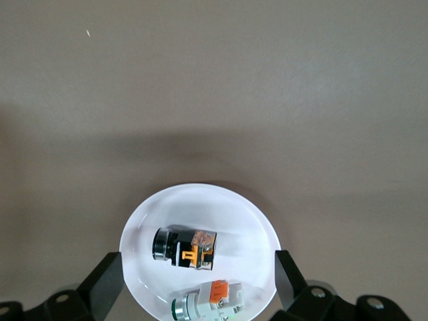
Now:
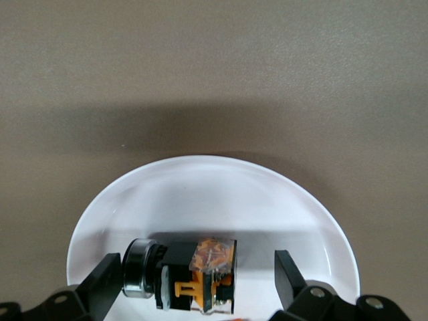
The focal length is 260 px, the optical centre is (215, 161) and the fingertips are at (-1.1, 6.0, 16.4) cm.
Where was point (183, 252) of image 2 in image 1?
[187, 237]
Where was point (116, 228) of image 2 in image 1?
[146, 224]
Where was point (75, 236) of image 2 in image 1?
[124, 230]
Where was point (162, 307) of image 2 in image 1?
[175, 264]
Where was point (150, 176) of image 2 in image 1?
[168, 195]
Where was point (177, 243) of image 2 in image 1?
[183, 232]
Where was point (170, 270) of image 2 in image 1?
[181, 244]
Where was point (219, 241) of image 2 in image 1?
[207, 233]
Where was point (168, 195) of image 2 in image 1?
[178, 205]
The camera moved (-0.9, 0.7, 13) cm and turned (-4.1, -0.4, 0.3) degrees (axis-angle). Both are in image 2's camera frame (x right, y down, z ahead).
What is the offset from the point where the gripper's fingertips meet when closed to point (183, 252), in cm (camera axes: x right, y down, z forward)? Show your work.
In image 1: (187, 237)
Lens distortion: small
With the camera's turn undone = (187, 237) rotated by (4.1, 0.4, -0.3) degrees = (190, 217)
Disparity in y = 217 − 252 = -35 px
Pixels from centre = 217 − 161 = 56 px
Depth = (focal length × move down − pixels from centre × move ahead) ÷ disparity = (260 × 0.7 − 56 × 13) ÷ (-35) = (182 − 728) ÷ (-35) = -546 ÷ (-35) = 15.6 cm
Right of the camera = (x − centre x) × depth ÷ focal length = (183 − 215) × 15.6 ÷ 260 = -1.9 cm
Down from the camera = (y − centre y) × depth ÷ focal length = (252 − 161) × 15.6 ÷ 260 = 5.5 cm
From the fingertips = (right, down, depth) − fingertips = (-1.9, 5.5, 15.6) − (-1.1, 6.0, 16.4) = (-0.8, -0.5, -0.8) cm
Is that point where the fingertips would close? yes
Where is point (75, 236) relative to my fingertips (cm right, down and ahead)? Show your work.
In image 1: (124, 230)
Lens distortion: small
With the camera's turn undone = (124, 230) rotated by (4.1, 0.4, -0.3) degrees = (128, 211)
Disparity in x = 128 − 75 = 53 px
Pixels from centre = 128 − 215 = -87 px
Depth = (focal length × move right − pixels from centre × move ahead) ÷ disparity = (260 × (-0.9) − (-87) × 13) ÷ 53 = (-234 − (-1131)) ÷ 53 = 897 ÷ 53 = 16.9 cm
Right of the camera = (x − centre x) × depth ÷ focal length = (75 − 215) × 16.9 ÷ 260 = -9.1 cm
Down from the camera = (y − centre y) × depth ÷ focal length = (236 − 161) × 16.9 ÷ 260 = 4.9 cm
From the fingertips = (right, down, depth) − fingertips = (-9.1, 4.9, 16.9) − (-1.1, 6.0, 16.4) = (-8.0, -1.1, 0.5) cm
Is that point where the fingertips would close? no
